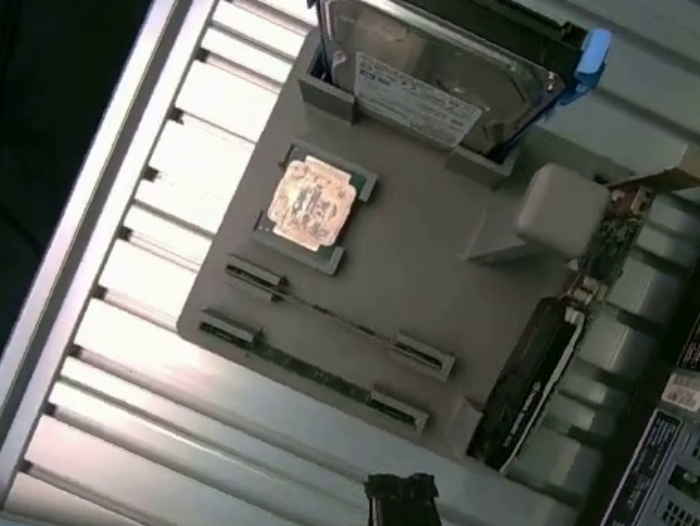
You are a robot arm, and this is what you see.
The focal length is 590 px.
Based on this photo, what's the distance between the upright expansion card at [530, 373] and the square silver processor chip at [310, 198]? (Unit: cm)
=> roughly 15.7 cm
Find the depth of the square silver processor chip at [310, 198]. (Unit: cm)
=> roughly 34.5 cm
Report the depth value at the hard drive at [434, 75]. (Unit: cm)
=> roughly 25.2 cm
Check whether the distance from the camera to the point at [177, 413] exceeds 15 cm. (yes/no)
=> yes
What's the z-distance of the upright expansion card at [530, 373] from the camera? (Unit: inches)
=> roughly 11.2 in
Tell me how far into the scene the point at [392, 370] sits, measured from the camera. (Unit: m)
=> roughly 0.353 m
